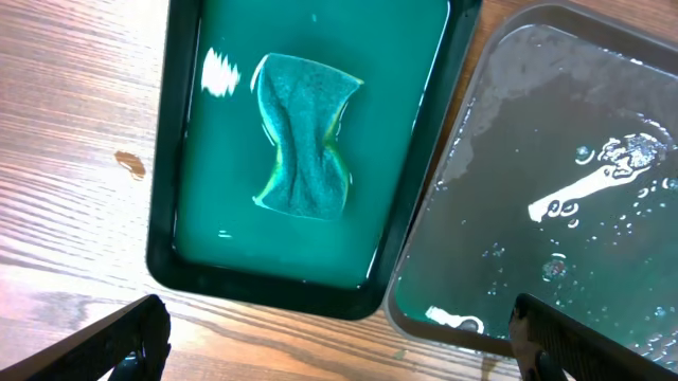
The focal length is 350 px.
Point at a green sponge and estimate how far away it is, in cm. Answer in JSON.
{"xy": [304, 90], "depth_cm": 22.8}
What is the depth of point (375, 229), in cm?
29.6
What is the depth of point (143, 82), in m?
0.252
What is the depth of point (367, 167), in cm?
27.8
